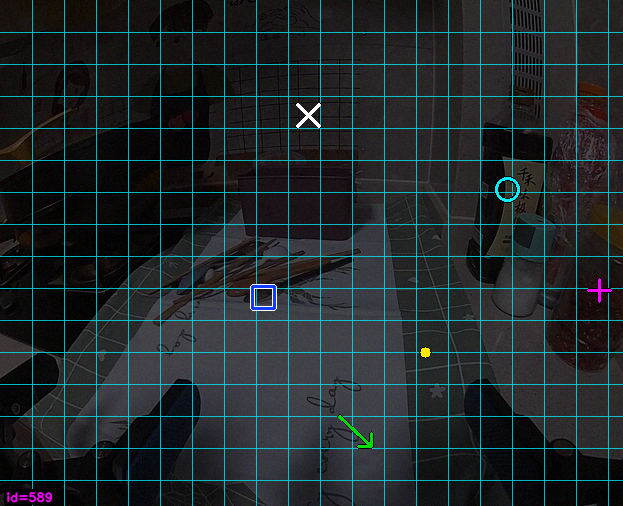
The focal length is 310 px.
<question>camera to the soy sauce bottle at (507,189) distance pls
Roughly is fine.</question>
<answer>32 cm</answer>
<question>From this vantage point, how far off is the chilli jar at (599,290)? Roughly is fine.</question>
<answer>20 cm</answer>
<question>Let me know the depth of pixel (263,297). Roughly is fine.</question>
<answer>38 cm</answer>
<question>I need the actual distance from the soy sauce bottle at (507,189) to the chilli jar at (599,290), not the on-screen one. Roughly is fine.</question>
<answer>16 cm</answer>
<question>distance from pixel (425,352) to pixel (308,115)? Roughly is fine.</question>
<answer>51 cm</answer>
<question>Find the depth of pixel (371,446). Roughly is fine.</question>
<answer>20 cm</answer>
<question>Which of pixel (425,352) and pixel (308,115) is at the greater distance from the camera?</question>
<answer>pixel (308,115)</answer>
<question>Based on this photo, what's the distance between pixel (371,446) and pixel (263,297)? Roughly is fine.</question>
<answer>23 cm</answer>
